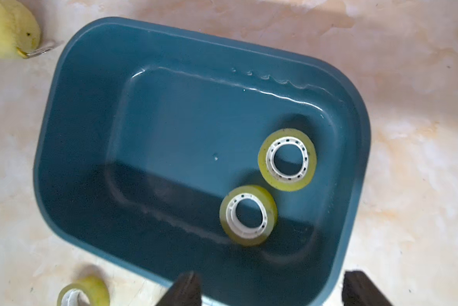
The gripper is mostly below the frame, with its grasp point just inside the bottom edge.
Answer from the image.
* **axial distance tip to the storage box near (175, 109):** 18.4cm
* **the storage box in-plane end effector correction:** left by 9.2cm and up by 0.2cm
